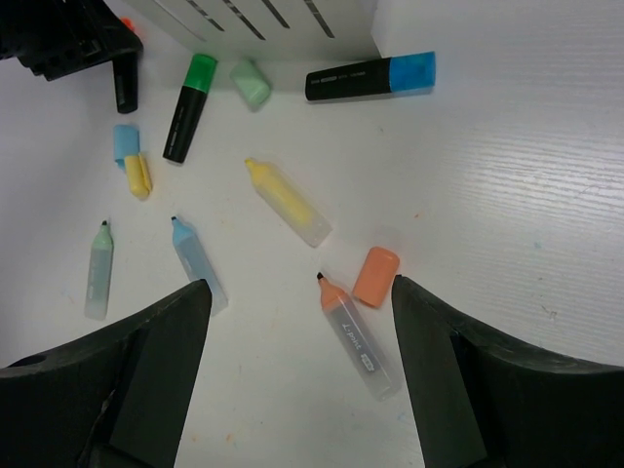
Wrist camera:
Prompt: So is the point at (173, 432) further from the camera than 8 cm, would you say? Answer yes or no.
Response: Yes.

